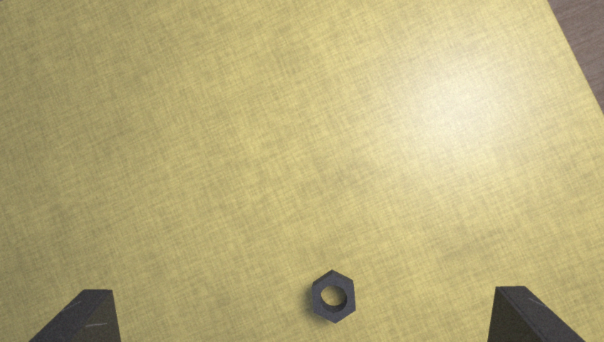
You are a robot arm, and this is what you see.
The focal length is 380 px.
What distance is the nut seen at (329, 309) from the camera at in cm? 29.2 centimetres, roughly.
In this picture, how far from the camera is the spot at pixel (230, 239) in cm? Roughly 31.3 centimetres.
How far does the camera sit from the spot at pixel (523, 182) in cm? 29.5 centimetres.
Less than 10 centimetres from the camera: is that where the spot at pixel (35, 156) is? No
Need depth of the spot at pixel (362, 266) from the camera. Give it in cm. The spot at pixel (362, 266) sits about 30.3 centimetres away.
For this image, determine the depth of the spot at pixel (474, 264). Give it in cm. Roughly 29.6 centimetres.
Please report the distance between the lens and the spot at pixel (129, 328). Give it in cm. Close to 31.7 centimetres.
